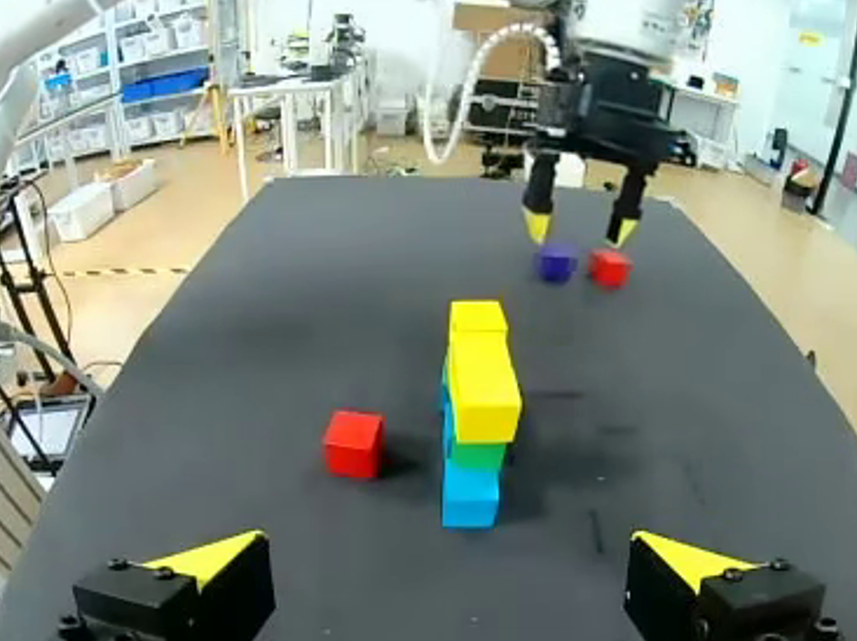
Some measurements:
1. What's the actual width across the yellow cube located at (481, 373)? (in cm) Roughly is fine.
3 cm.
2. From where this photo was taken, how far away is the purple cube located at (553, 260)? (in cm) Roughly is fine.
51 cm.
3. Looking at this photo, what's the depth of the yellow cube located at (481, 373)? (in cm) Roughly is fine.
26 cm.
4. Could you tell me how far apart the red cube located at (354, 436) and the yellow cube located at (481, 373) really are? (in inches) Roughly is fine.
4 in.
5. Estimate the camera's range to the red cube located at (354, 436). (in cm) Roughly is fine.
30 cm.
